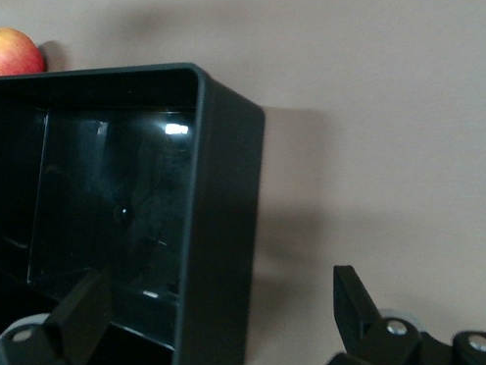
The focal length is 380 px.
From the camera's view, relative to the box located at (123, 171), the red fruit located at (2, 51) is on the left.
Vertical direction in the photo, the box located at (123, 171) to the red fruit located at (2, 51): up.
